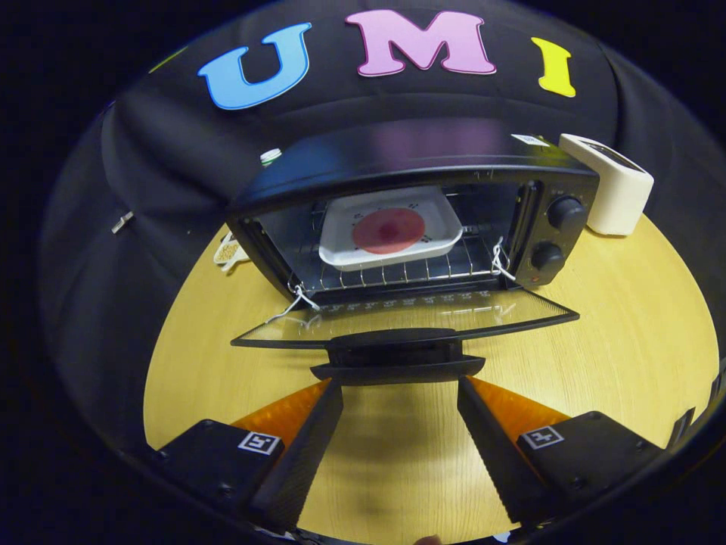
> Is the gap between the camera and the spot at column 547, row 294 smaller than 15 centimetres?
no
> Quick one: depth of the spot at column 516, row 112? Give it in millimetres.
443 millimetres, roughly.
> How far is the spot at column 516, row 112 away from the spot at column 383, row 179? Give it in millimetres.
Roughly 702 millimetres in a straight line.
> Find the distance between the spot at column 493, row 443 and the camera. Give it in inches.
I'd say 2.4 inches.
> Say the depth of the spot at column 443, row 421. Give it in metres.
Estimated at 0.161 metres.
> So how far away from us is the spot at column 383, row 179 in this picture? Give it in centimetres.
Approximately 13.8 centimetres.
